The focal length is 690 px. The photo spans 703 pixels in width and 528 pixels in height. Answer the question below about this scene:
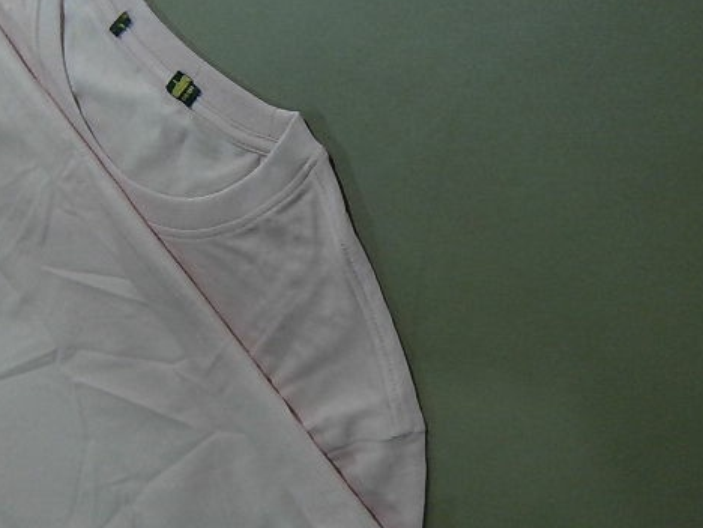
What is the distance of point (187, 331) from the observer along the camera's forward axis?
0.350m

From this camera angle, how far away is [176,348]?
0.359 metres

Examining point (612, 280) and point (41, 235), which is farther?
point (41, 235)

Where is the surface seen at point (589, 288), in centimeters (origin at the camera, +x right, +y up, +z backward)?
(9.7, -1.0, -28.4)

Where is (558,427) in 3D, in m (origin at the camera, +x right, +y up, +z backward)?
(0.087, -0.069, -0.296)

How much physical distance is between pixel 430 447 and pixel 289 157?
147 millimetres

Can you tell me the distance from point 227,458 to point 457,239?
0.161m

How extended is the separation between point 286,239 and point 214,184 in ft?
0.156

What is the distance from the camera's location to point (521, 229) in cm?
29.1

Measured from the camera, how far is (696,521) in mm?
280

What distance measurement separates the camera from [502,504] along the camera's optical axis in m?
0.308

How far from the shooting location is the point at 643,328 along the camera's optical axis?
0.279m

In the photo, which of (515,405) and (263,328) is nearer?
(515,405)

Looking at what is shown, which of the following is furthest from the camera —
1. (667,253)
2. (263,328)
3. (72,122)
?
(72,122)

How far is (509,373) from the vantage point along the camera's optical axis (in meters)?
0.301

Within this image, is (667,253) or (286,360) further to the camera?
(286,360)

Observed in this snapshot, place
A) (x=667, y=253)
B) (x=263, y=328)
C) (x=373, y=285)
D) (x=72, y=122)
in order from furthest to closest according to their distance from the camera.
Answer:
(x=72, y=122), (x=263, y=328), (x=373, y=285), (x=667, y=253)

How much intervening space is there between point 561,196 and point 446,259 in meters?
0.055

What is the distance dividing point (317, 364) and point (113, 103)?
0.560 feet

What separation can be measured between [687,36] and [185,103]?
0.225m

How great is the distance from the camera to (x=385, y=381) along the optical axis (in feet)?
1.051

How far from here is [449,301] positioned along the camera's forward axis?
306mm

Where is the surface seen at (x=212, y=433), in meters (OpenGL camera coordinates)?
(-0.070, -0.085, -0.356)
